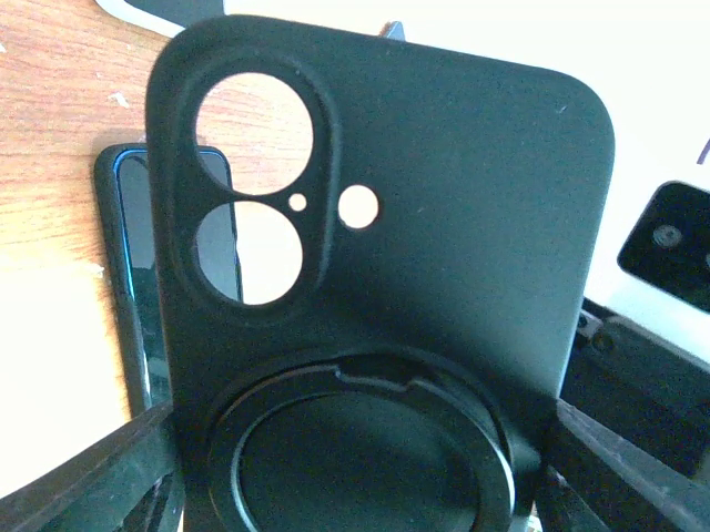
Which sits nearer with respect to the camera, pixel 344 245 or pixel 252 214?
pixel 344 245

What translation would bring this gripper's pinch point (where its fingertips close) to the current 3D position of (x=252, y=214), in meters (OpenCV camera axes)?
(-0.065, -0.069, 0.185)

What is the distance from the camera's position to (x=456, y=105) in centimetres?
6.6

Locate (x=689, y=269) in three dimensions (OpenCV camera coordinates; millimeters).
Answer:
(123, 1, 156)

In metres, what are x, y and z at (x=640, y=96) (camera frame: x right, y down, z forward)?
(0.397, -0.234, 0.588)

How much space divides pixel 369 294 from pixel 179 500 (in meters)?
0.054

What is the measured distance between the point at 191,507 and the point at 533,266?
0.078m

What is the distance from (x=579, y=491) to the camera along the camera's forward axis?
62 millimetres

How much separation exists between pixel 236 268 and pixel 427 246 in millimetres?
195

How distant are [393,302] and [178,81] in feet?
0.157

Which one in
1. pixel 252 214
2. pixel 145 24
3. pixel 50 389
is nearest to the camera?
pixel 50 389

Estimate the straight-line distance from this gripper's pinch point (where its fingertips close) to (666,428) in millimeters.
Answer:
132

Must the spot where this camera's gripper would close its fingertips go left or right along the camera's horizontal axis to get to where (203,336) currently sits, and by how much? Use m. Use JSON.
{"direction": "left", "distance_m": 0.027}

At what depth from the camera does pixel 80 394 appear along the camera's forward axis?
18.0cm

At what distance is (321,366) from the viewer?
0.074 meters

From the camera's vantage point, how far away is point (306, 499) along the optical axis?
81 mm

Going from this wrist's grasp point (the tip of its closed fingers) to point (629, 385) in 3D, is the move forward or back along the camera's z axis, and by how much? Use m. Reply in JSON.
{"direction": "forward", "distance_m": 0.070}

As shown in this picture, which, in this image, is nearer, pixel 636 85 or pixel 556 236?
pixel 556 236

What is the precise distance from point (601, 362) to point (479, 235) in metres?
0.135

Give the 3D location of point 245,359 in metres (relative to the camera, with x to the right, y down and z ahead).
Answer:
(-0.019, 0.016, 0.077)

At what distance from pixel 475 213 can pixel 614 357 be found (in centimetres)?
13.7

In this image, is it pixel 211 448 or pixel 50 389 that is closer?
pixel 211 448

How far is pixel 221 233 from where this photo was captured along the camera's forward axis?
9.29 inches

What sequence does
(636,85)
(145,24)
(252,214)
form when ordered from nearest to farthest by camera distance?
(145,24), (252,214), (636,85)

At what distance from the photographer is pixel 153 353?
0.656 ft

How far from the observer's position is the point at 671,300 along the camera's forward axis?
0.166 meters

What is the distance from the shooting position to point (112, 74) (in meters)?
0.185
